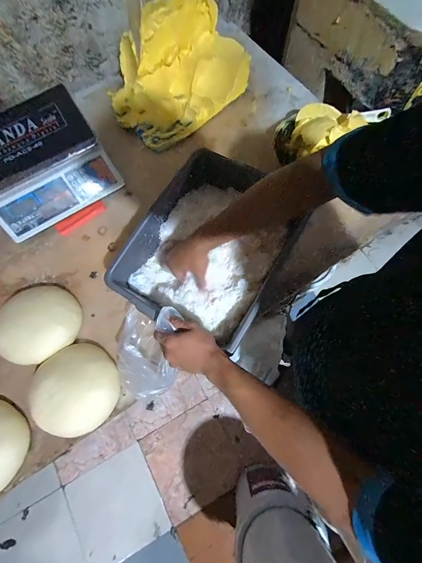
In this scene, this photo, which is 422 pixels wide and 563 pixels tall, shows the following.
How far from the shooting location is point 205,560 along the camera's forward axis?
120.4 cm

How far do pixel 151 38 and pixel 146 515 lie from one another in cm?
185.1

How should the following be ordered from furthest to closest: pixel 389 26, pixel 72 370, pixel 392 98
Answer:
pixel 392 98
pixel 389 26
pixel 72 370

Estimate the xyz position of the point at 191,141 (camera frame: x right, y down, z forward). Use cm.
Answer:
(-5.9, -41.8, 76.1)

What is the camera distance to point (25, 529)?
1.227 meters

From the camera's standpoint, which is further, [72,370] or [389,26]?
[389,26]

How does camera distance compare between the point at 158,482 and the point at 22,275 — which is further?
the point at 158,482

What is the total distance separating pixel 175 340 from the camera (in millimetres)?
441

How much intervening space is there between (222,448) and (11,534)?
1.078 m

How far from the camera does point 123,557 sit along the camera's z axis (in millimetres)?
1169

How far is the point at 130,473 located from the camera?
4.151 feet

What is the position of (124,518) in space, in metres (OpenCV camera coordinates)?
(-0.413, 1.131, 1.215)

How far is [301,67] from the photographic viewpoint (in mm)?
1003

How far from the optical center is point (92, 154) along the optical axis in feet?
2.161

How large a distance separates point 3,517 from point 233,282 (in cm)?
169.3

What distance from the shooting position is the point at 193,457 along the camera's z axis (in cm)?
126.0

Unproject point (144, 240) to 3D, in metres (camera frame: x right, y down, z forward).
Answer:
(-0.151, -0.093, 0.579)

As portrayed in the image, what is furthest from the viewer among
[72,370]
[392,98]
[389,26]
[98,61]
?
[98,61]

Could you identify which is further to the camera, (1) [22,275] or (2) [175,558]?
(2) [175,558]

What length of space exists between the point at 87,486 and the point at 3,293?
1.157 meters

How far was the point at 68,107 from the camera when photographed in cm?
65.5

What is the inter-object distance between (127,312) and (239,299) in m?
0.274

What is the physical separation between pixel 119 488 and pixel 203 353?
128.9 centimetres
